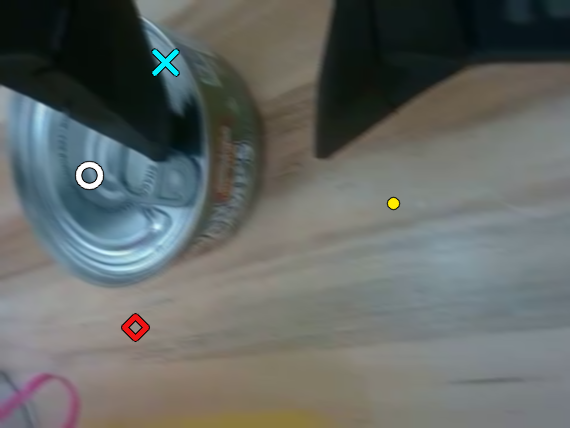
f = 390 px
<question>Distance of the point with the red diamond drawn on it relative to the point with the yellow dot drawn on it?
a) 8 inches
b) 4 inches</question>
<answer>b</answer>
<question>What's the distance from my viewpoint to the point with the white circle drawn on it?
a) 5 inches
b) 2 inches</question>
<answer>a</answer>
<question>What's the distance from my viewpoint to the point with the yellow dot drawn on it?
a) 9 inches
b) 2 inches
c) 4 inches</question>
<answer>c</answer>
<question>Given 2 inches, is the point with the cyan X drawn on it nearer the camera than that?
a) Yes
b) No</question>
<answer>b</answer>
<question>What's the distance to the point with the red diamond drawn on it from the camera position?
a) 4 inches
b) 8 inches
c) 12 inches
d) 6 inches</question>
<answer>d</answer>
